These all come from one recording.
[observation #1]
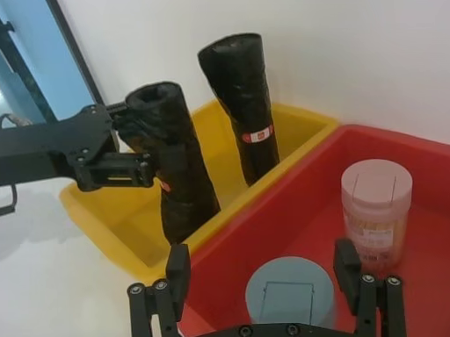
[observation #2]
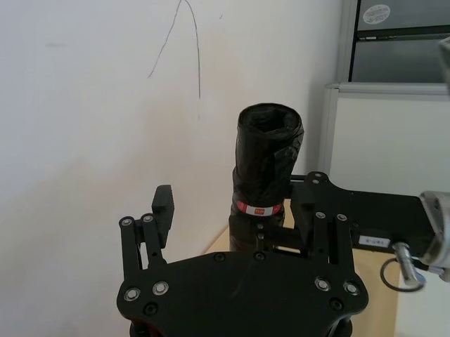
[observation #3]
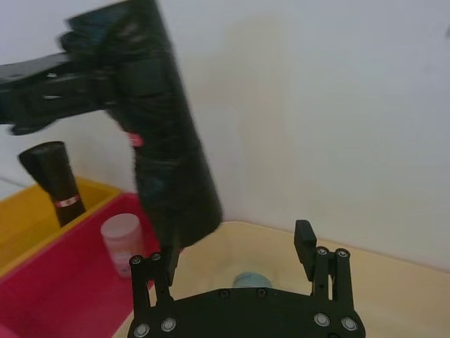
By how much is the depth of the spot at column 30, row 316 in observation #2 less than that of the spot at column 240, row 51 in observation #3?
67mm
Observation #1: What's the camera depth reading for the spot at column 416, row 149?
281mm
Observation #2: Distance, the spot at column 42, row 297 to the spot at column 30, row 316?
15mm
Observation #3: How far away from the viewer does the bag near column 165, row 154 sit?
173mm
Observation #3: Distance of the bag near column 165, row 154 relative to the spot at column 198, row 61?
181mm
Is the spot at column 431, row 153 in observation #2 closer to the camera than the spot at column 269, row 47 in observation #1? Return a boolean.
false
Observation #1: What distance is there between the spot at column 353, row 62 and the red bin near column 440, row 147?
106mm
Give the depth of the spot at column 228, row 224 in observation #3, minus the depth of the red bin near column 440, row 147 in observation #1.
101mm
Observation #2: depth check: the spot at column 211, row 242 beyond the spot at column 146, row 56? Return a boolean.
true
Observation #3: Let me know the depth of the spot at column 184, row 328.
98mm
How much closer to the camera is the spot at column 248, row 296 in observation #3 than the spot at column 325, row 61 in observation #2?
656mm
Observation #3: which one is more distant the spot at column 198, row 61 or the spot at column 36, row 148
the spot at column 36, row 148
